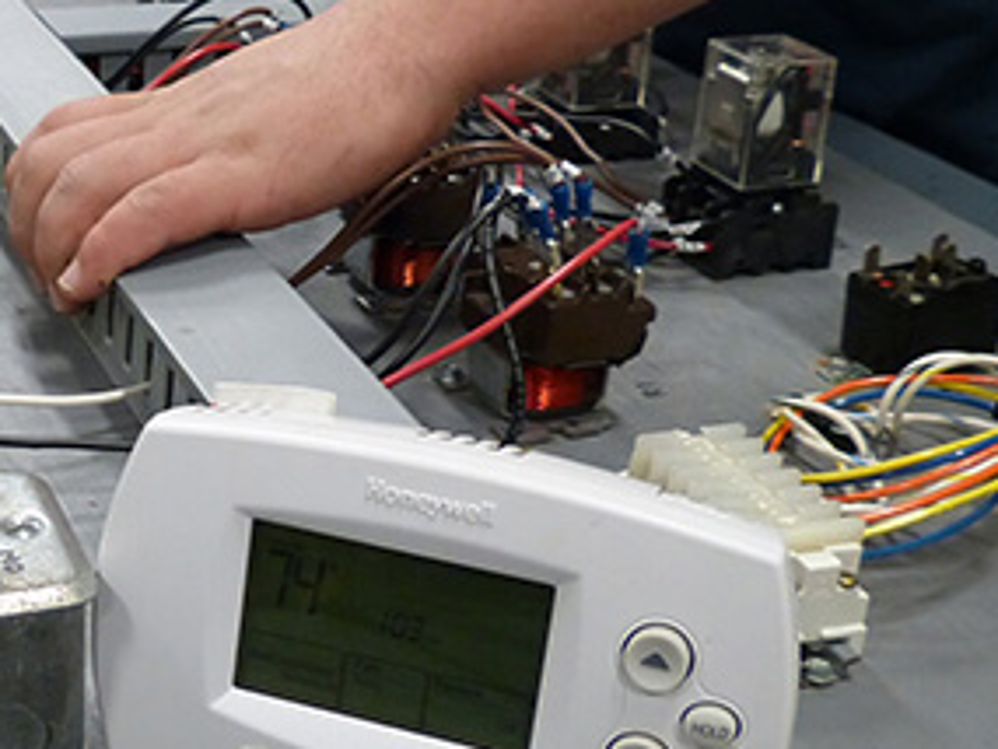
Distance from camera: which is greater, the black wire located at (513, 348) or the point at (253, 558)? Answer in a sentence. The farther one is the black wire located at (513, 348).
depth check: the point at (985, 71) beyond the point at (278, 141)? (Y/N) Y
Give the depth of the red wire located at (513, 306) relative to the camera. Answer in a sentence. That's 0.717 m.
